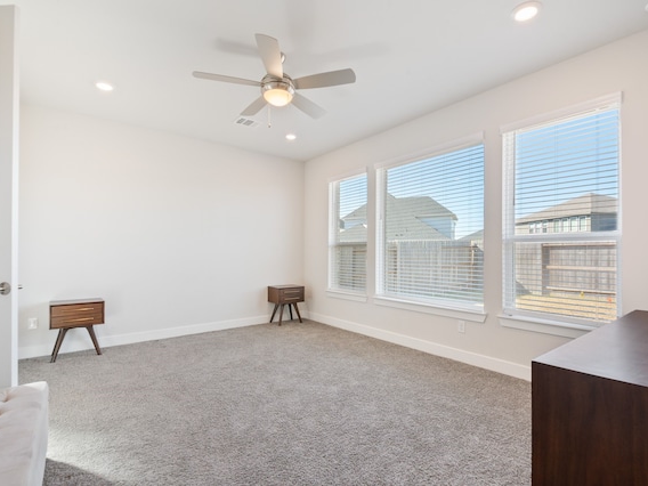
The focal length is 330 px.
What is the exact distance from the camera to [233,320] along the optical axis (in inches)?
199

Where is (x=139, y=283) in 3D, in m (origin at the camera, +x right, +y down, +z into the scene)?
(-2.38, 0.52, 4.33)

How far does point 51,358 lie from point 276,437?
2964 millimetres

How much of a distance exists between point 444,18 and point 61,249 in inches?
177

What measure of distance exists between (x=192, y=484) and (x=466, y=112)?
3.83 metres

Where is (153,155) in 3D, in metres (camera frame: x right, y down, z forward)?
(-2.27, -1.17, 4.46)

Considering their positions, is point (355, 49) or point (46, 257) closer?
point (355, 49)

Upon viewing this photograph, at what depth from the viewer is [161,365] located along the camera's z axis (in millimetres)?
3413

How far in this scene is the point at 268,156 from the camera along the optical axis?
5506mm

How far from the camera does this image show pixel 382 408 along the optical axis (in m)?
2.44

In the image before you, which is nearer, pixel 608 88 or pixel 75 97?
pixel 608 88

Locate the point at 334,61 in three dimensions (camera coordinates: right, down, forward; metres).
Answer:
(0.10, -1.55, 2.80)

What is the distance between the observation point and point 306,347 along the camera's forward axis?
13.2ft

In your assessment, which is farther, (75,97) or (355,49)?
(75,97)

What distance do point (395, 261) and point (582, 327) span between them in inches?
84.8

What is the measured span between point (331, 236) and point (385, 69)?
9.59ft

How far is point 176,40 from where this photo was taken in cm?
255

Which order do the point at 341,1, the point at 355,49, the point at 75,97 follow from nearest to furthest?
the point at 341,1 → the point at 355,49 → the point at 75,97

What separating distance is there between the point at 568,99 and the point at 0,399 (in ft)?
13.9

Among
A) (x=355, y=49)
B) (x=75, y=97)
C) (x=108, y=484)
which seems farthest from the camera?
(x=75, y=97)

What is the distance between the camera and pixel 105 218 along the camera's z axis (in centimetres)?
414

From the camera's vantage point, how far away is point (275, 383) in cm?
293

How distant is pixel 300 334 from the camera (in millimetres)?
4626
